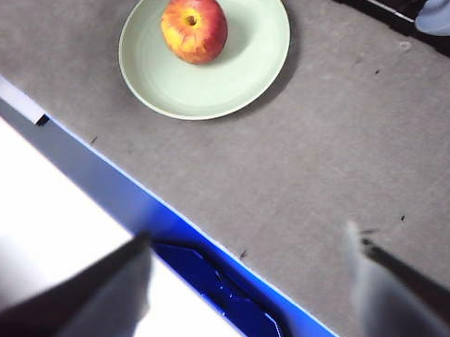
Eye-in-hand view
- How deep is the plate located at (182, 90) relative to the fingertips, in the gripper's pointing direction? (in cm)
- ~36.7 cm
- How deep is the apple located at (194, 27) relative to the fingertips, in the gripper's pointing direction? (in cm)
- ~34.5 cm
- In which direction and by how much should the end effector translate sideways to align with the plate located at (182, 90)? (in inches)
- Left by 3.2 in
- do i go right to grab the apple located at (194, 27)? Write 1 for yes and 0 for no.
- 0
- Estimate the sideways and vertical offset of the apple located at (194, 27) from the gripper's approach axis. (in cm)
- Left by 6.0 cm; up by 4.6 cm
